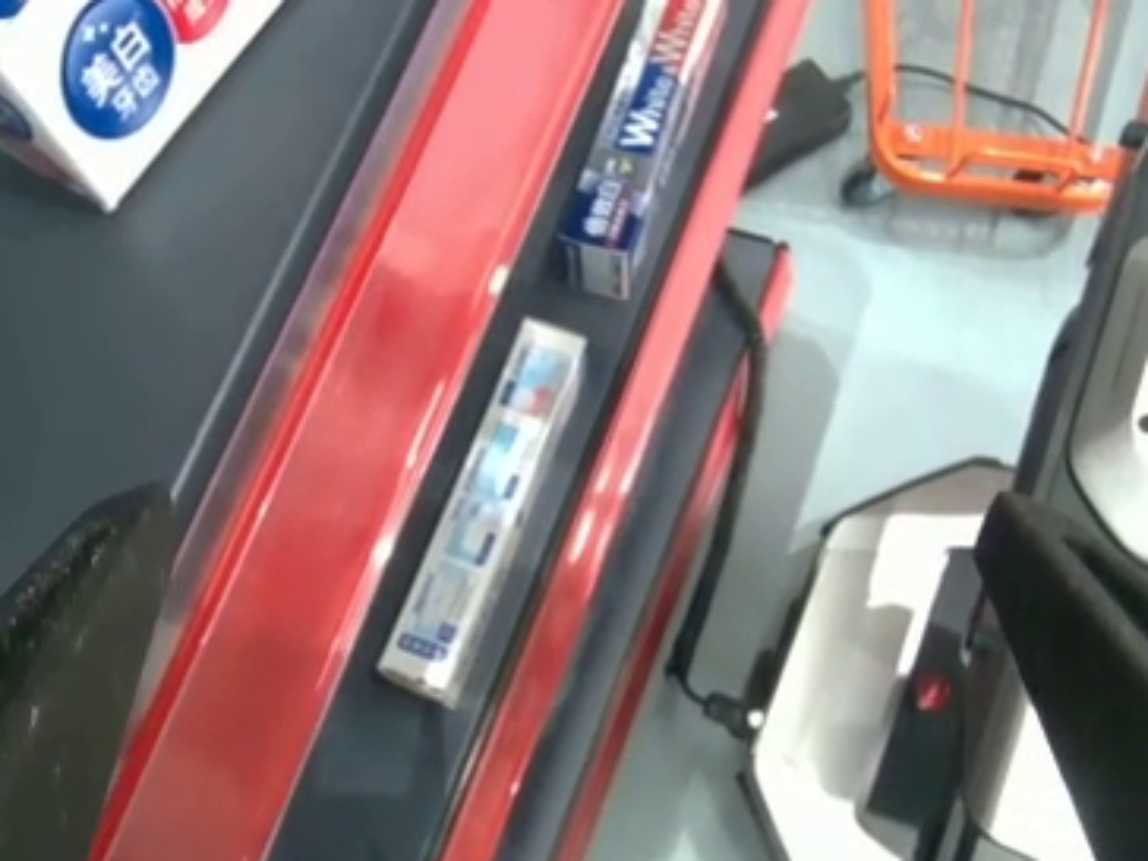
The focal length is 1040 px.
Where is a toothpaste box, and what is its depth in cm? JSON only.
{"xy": [603, 231], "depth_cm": 61.3}
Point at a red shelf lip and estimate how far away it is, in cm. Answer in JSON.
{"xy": [225, 730], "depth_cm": 19.5}
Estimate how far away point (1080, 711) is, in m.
0.106
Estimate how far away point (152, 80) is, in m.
0.196
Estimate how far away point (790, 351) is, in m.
1.131
